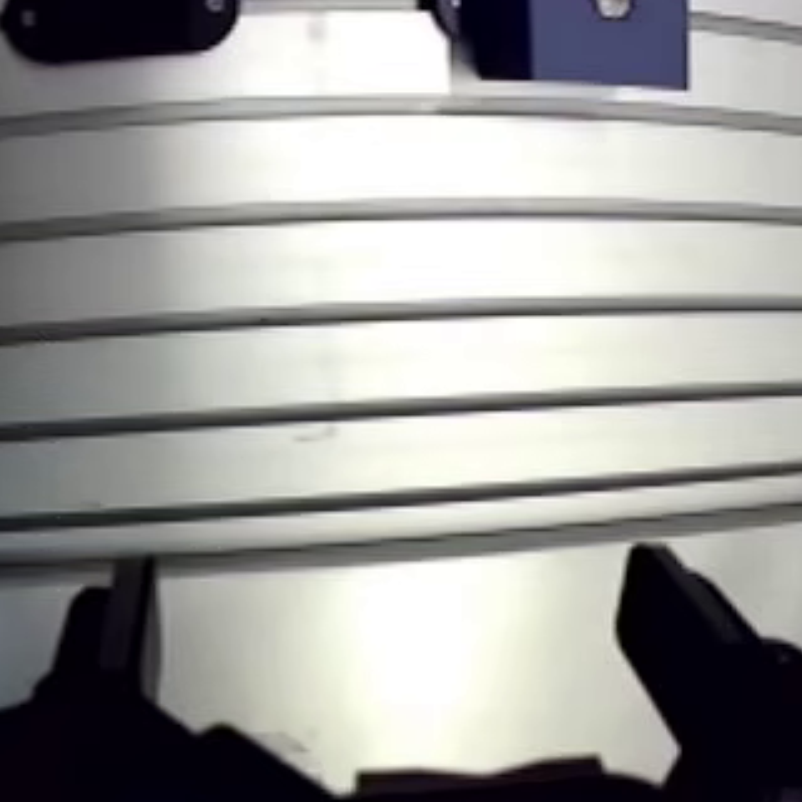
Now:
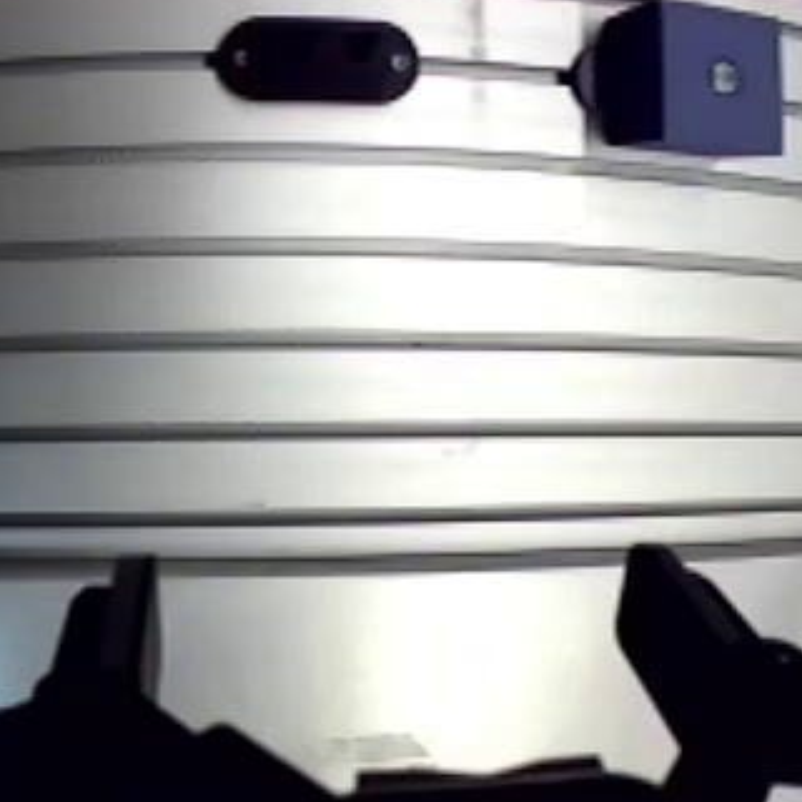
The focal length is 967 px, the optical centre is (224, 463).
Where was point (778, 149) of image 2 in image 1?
[682, 81]
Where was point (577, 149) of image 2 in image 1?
[443, 85]
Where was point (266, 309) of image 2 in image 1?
[93, 295]
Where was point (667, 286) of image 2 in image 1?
[564, 238]
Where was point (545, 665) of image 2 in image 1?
[437, 656]
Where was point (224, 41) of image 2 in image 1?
[9, 0]
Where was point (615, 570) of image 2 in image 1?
[511, 555]
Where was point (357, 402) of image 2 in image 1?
[200, 389]
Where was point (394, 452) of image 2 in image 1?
[247, 441]
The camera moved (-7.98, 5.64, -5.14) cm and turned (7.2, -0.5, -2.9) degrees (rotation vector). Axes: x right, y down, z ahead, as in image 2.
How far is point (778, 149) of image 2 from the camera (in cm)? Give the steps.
Same point in image 1: (682, 81)
Lens distortion: too large to triangulate
Depth by eye ≈ 41.8 cm
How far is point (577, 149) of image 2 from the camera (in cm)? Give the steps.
Same point in image 1: (443, 85)
Lens distortion: too large to triangulate
Depth by eye ≈ 48.6 cm
